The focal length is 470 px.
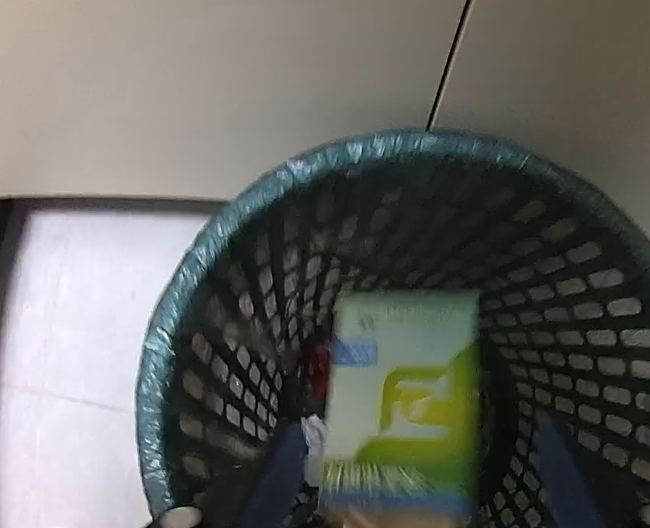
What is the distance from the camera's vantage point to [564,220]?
0.23 m

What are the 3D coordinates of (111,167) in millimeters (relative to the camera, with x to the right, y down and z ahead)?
(-167, -76, 335)

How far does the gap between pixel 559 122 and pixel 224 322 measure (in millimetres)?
202

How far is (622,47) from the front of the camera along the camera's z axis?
0.15 metres

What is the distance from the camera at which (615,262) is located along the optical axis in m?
0.21

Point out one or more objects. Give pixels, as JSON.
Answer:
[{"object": "dark teal mesh waste basket", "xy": [285, 194]}]

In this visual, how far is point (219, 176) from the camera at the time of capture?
335mm

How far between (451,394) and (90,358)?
44.4cm

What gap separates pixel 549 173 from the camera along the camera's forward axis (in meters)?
0.21

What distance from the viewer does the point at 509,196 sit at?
23.4 cm

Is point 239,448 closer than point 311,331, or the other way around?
point 239,448

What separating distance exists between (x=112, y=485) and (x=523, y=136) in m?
0.48

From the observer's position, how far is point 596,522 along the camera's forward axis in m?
0.07

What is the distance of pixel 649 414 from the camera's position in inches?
8.00

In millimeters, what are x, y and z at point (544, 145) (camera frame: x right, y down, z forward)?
(120, -69, 239)

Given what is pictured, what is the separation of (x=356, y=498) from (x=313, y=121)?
20.4 centimetres

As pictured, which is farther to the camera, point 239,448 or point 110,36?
point 239,448

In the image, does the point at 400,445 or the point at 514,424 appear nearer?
the point at 400,445
